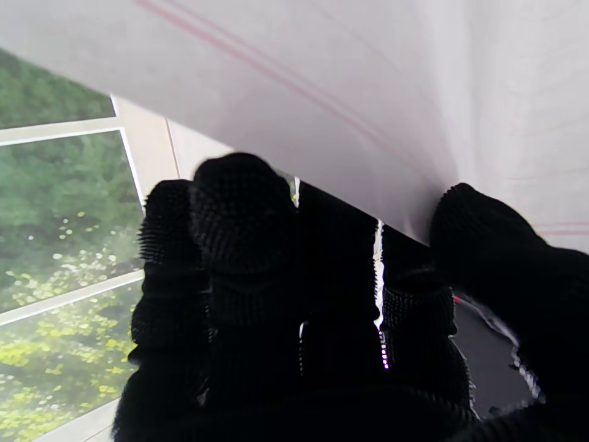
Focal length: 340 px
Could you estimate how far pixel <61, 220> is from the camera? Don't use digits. Thirty-five centimetres.
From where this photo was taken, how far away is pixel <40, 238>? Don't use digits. Thirty-five centimetres.
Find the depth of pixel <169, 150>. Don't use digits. Forty centimetres.
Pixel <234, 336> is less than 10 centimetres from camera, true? Yes.
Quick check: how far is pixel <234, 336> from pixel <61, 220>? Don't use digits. Thirty-six centimetres.
